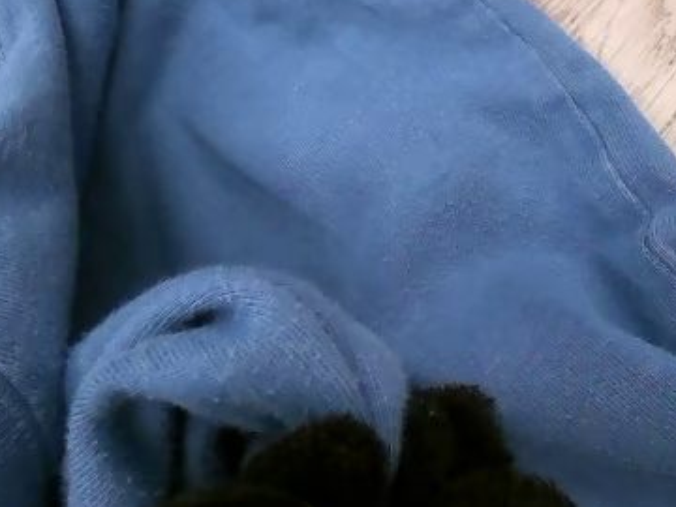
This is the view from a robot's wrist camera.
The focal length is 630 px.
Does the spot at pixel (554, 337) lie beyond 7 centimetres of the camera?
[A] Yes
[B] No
[A] Yes
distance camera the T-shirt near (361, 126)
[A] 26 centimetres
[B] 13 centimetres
[B] 13 centimetres
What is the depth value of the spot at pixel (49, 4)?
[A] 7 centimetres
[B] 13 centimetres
[B] 13 centimetres
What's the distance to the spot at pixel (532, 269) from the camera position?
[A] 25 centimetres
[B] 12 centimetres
[B] 12 centimetres
